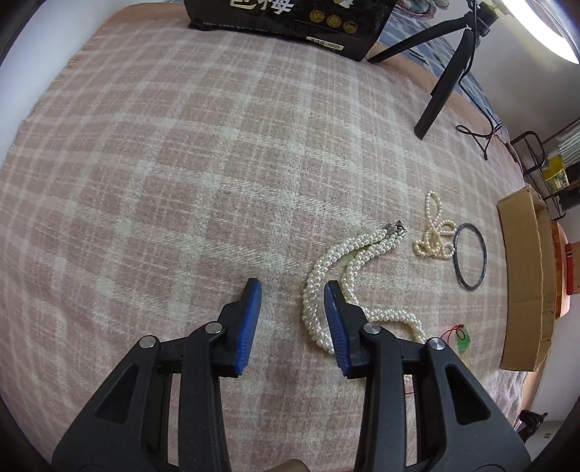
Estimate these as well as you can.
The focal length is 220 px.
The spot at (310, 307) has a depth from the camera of 12.6 cm.
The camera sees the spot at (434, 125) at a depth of 21.9 cm.
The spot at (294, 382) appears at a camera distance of 11.2 cm.
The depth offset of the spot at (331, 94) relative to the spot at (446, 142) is -3.6 cm.
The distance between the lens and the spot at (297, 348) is 11.8 cm.
